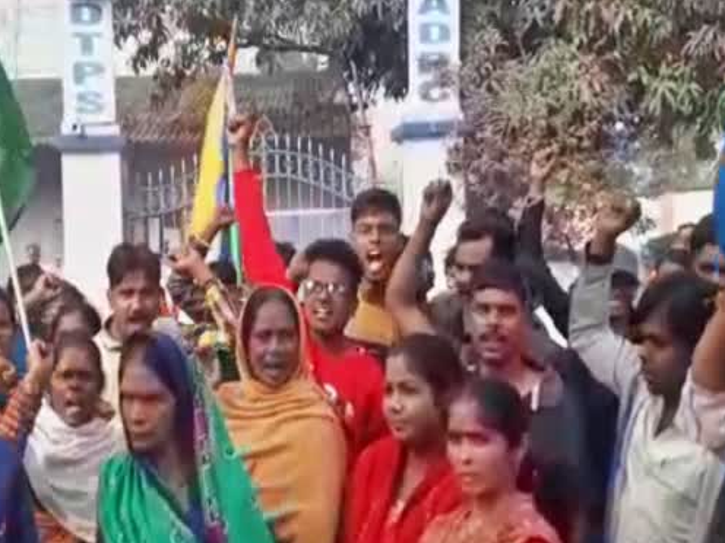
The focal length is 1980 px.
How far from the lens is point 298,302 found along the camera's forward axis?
475cm

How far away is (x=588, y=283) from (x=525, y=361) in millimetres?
286

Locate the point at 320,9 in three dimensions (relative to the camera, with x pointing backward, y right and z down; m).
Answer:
(-15.43, -0.32, -2.04)

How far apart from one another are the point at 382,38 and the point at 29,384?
11466mm

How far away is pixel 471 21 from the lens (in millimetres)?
13986

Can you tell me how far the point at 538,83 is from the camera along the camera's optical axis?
11569 millimetres

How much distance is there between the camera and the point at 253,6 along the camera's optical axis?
614 inches

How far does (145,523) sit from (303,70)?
14.9 meters

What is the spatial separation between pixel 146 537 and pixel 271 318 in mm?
737

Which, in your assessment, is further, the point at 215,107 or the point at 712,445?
the point at 215,107

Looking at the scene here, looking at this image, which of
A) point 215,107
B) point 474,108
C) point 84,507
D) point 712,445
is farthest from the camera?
point 474,108

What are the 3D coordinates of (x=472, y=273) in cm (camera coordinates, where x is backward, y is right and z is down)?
(-473, 26, 1)

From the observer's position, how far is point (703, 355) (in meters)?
2.45

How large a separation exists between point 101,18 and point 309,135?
3256 millimetres

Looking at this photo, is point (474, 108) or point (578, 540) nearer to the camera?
point (578, 540)

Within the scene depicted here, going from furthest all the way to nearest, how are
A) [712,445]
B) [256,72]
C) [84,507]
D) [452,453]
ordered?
1. [256,72]
2. [84,507]
3. [452,453]
4. [712,445]

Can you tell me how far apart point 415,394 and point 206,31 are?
39.6 ft

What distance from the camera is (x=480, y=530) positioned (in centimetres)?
363

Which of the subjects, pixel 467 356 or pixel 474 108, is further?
pixel 474 108

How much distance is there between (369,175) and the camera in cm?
1593

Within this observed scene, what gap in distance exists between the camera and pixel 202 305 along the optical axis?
17.6ft

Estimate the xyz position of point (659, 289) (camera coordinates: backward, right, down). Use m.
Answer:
(-3.95, 0.59, 0.04)

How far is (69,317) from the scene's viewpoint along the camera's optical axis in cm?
501
